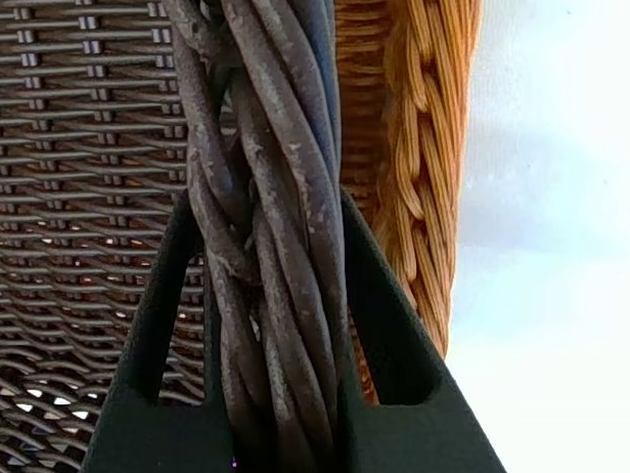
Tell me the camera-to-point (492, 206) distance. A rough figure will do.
327 millimeters

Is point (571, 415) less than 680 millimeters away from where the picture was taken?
yes

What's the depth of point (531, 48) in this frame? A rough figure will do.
302 millimeters

